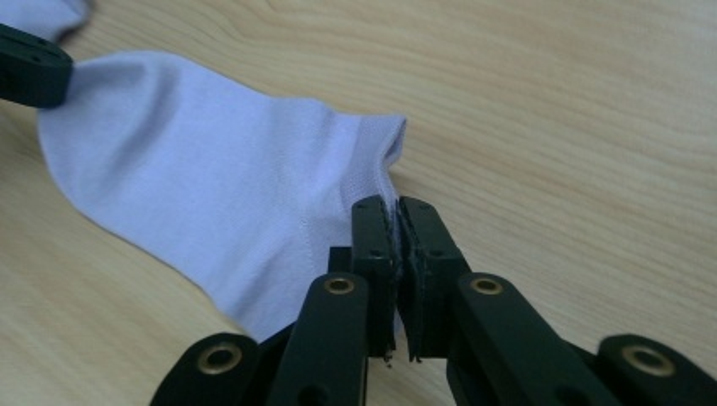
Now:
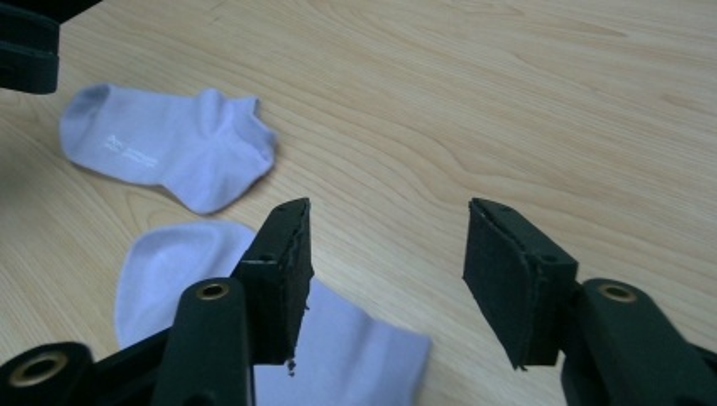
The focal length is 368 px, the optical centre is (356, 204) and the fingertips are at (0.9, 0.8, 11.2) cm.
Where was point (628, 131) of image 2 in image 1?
out of view
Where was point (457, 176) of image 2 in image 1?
[264, 16]
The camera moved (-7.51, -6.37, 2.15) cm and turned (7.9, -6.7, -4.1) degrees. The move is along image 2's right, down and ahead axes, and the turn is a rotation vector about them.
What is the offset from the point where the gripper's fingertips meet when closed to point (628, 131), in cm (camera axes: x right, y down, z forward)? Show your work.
In image 1: out of view, so can't triangulate
Depth by eye ≈ 20.1 cm
Right of the camera = (x − centre x) × depth ÷ focal length = (628 − 356) × 20.1 ÷ 368 = 14.9 cm
Down from the camera = (y − centre y) × depth ÷ focal length = (131 − 204) × 20.1 ÷ 368 = -4.0 cm
Offset = (right, down, depth) − fingertips = (14.9, -4.0, 20.1) − (0.9, 0.8, 11.2) = (14.0, -4.8, 8.9) cm
Between the fingers? no
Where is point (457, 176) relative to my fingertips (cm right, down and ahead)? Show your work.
In image 1: (264, 16)
Lens distortion: small
Without the rotation = (264, 16) rotated by (-7.9, 6.7, 4.1) degrees = (323, 75)
Parallax in x = 323 − 457 = -134 px
Pixels from centre = 323 − 356 = -33 px
Depth = (focal length × move right − pixels from centre × move ahead) ÷ parallax = (368 × (-7.51) − (-33) × 2.15) ÷ (-134) = (-2763.68 − (-70.95)) ÷ (-134) = -2692.73 ÷ (-134) = 20.1 cm
Right of the camera = (x − centre x) × depth ÷ focal length = (457 − 356) × 20.1 ÷ 368 = 5.5 cm
Down from the camera = (y − centre y) × depth ÷ focal length = (176 − 204) × 20.1 ÷ 368 = -1.5 cm
Offset = (right, down, depth) − fingertips = (5.5, -1.5, 20.1) − (0.9, 0.8, 11.2) = (4.6, -2.3, 8.9) cm
Between the fingers? no
